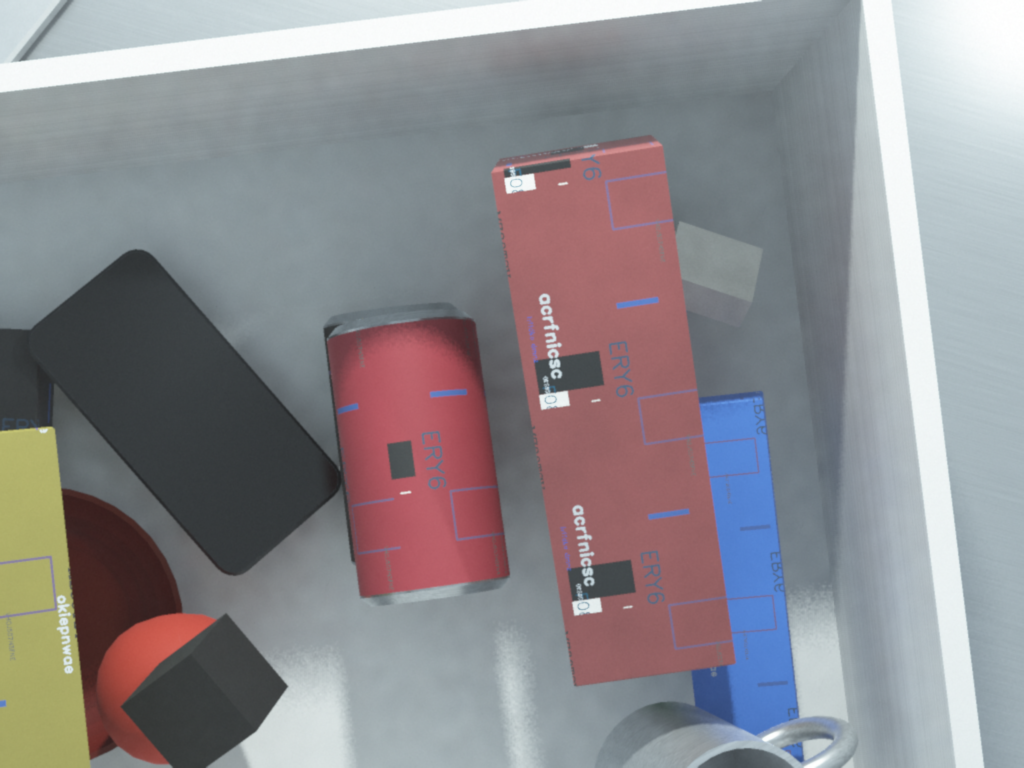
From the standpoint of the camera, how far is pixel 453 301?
0.846m

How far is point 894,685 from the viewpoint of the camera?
0.722 metres

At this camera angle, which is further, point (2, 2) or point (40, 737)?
point (2, 2)

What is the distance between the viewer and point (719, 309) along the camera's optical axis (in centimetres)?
77.9

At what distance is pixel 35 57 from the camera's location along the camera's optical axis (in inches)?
33.43

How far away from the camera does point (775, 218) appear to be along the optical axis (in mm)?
846

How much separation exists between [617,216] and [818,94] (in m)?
0.136

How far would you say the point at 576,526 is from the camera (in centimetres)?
67.7

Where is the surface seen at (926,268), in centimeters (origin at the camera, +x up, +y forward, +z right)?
(5.8, 84.9, 20.8)

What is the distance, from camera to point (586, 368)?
0.664m

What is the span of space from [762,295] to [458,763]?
10.99 inches

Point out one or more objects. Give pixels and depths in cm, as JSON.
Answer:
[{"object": "block", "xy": [716, 273], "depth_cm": 77.6}]

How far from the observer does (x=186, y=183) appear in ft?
2.775

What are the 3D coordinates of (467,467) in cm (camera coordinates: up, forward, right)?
(-3.5, 71.7, -1.9)

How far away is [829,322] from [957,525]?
150 mm

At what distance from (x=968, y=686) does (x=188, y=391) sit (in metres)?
0.391

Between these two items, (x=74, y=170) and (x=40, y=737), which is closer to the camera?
(x=40, y=737)

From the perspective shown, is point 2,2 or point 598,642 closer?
point 598,642
